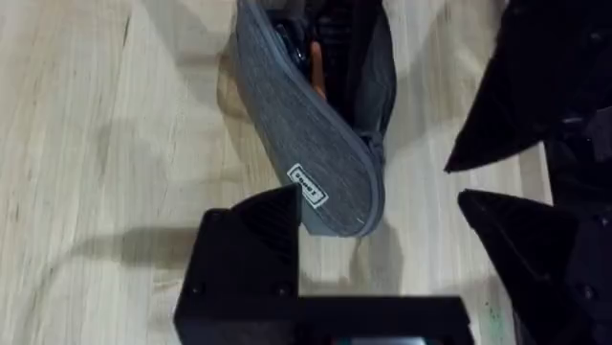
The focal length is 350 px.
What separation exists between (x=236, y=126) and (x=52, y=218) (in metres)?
0.162

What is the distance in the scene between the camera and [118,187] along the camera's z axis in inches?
11.12

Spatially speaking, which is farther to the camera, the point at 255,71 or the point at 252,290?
the point at 255,71

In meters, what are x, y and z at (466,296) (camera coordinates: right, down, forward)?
(0.156, 0.115, 0.334)

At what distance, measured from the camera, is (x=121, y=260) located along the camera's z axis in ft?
0.890

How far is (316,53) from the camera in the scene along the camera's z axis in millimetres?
308

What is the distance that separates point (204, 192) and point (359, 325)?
228 millimetres

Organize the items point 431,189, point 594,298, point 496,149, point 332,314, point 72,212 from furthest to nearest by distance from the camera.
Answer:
1. point 431,189
2. point 72,212
3. point 496,149
4. point 594,298
5. point 332,314

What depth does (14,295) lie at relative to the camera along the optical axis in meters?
0.250

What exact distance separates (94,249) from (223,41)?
21.4 cm

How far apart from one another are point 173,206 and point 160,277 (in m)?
0.057

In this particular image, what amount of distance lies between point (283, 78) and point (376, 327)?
0.652 ft

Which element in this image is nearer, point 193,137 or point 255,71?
point 255,71

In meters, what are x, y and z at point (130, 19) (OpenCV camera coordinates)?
(-0.158, -0.143, 0.318)

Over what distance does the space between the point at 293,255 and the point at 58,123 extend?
257 mm

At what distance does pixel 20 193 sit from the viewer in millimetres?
265

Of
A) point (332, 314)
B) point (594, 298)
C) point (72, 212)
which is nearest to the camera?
point (332, 314)

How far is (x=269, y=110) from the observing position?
281mm

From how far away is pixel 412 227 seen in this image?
33.8cm

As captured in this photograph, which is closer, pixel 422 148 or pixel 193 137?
pixel 193 137

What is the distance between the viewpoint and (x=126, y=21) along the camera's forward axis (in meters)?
0.316

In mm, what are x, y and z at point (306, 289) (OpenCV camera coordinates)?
(3, 98, 300)

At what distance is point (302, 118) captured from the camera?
25.6 cm
